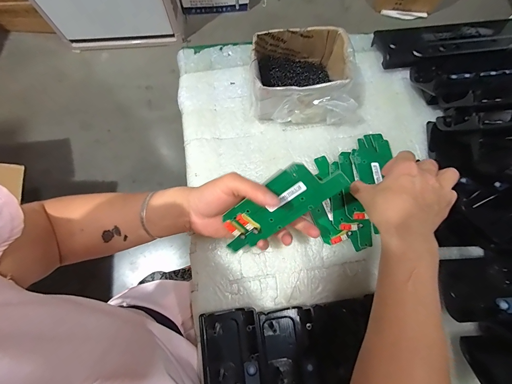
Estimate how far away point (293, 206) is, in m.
0.281
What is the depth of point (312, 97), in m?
0.330
